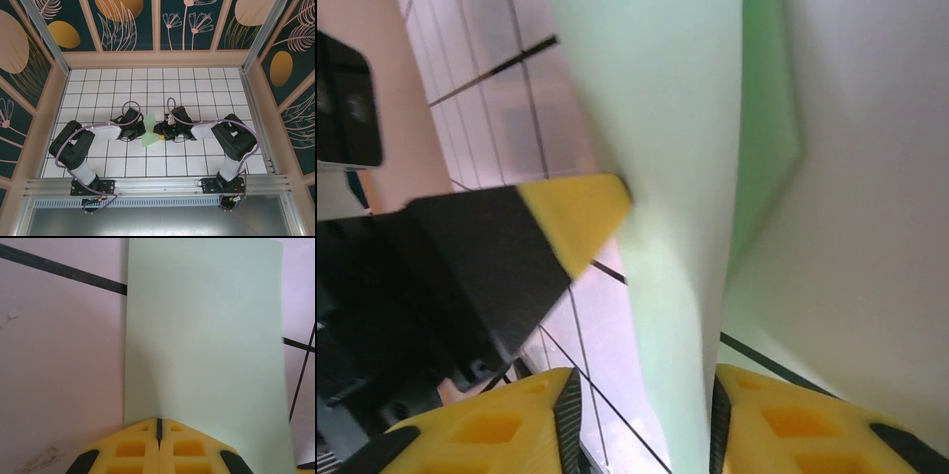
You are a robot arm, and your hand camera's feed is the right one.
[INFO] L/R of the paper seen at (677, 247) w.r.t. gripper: Right.
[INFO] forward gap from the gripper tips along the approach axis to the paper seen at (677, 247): 0.043 m.
